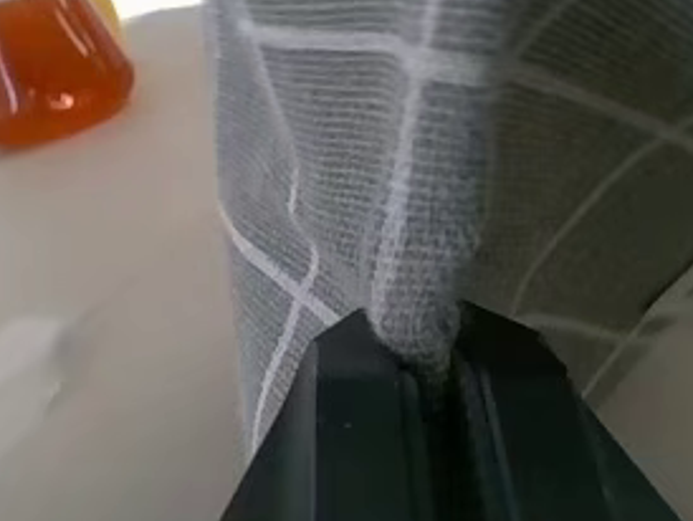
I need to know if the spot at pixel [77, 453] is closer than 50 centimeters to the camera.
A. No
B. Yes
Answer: B.
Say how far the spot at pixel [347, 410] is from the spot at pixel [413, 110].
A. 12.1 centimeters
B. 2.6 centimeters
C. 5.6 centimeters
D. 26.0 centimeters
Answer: B.
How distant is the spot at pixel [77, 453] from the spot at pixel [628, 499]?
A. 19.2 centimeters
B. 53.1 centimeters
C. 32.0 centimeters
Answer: A.
